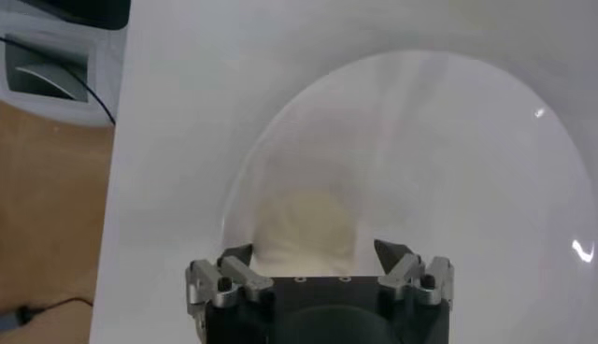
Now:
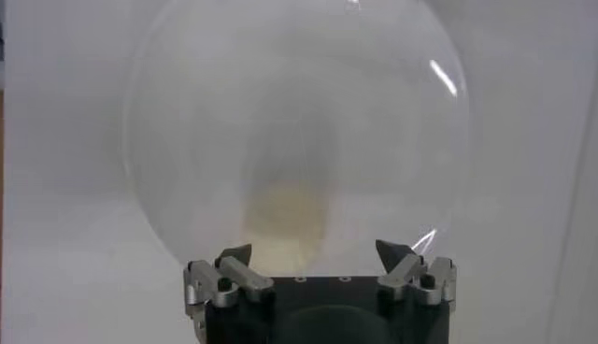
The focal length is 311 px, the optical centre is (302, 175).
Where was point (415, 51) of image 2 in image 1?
[528, 157]
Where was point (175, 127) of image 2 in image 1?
[267, 232]
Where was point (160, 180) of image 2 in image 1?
hidden
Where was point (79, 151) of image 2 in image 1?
[171, 252]
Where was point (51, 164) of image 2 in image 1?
[143, 264]
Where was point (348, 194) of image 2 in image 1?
hidden
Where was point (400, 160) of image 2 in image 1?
[502, 271]
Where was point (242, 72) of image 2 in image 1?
[340, 177]
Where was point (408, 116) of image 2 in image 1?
[515, 224]
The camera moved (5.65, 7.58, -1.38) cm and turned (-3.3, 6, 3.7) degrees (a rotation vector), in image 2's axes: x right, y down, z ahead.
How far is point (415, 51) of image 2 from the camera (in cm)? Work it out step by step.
Match in image 1: (528, 157)
Lens distortion: small
Without the rotation = (528, 157) rotated by (3.3, -6, -3.7) degrees = (481, 128)
Parallax in y = 128 − 51 = 77 px
Pixels from centre = 128 − 175 = -47 px
Depth = (focal length × move down − pixels from centre × move ahead) ÷ parallax = (311 × 7.58 − (-47) × (-1.38)) ÷ 77 = (2357.38 − 64.86) ÷ 77 = 2292.52 ÷ 77 = 29.8 cm
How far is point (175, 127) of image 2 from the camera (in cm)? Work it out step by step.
Match in image 1: (267, 232)
Lens distortion: small
Without the rotation = (267, 232) rotated by (3.3, -6, -3.7) degrees = (237, 218)
Parallax in y = 218 − 127 = 91 px
Pixels from centre = 218 − 175 = 43 px
Depth = (focal length × move down − pixels from centre × move ahead) ÷ parallax = (311 × 7.58 − 43 × (-1.38)) ÷ 91 = (2357.38 − (-59.34)) ÷ 91 = 2416.72 ÷ 91 = 26.6 cm
